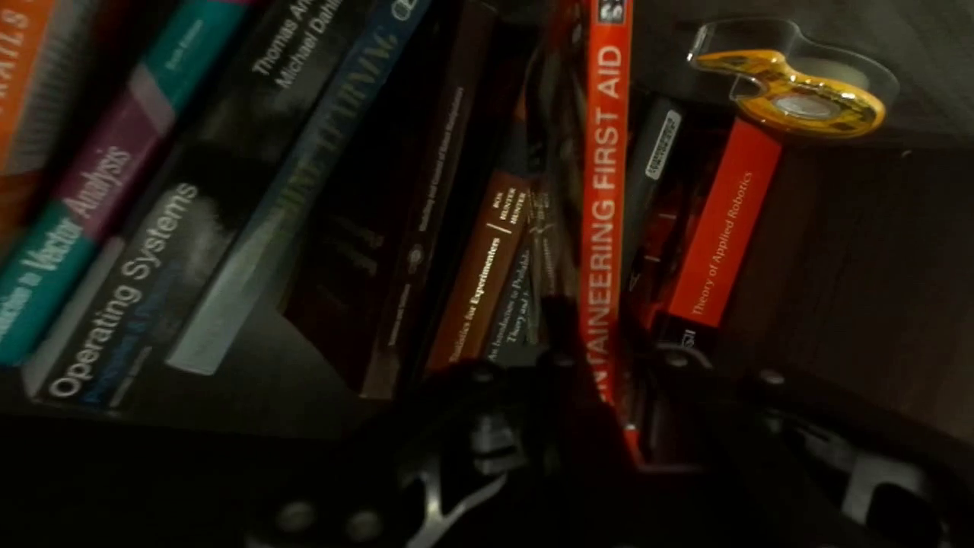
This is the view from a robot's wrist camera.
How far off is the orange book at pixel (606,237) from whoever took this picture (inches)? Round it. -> 5
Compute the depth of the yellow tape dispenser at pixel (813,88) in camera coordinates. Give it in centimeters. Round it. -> 24
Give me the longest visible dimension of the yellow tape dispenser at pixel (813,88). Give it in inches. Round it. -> 4
